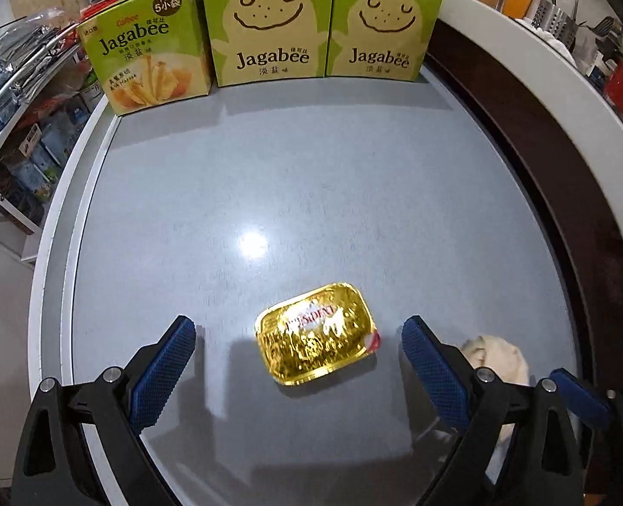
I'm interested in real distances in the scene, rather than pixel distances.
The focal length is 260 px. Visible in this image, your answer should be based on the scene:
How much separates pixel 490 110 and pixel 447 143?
0.07 metres

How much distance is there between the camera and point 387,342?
12.2 cm

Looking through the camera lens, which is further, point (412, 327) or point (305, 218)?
point (305, 218)

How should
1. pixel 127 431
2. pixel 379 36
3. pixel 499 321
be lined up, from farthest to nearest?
1. pixel 379 36
2. pixel 499 321
3. pixel 127 431

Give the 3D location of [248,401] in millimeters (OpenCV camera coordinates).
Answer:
(-28, 70, 106)

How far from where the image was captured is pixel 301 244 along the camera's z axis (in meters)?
0.14

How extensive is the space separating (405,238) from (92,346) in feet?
0.64

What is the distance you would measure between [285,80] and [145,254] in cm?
19.4

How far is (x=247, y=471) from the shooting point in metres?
0.09

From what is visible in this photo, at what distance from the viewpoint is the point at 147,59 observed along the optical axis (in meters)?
0.14

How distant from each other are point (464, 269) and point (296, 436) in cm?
13.1

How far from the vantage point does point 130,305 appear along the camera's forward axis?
0.12 m

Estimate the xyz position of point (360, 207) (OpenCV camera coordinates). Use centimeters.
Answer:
(2.9, -2.7, 15.3)

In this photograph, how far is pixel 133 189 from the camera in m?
0.15

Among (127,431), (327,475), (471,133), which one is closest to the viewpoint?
(127,431)

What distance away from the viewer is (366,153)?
17.3 cm

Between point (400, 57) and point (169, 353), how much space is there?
0.959 ft

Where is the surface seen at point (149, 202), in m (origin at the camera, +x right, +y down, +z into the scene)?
(-0.106, -0.033, 0.147)

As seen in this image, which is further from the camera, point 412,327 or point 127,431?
point 412,327

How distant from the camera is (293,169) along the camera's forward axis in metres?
0.16

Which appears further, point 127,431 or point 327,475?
point 327,475

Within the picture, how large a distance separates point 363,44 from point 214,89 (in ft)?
0.48

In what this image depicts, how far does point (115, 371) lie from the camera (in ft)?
0.20
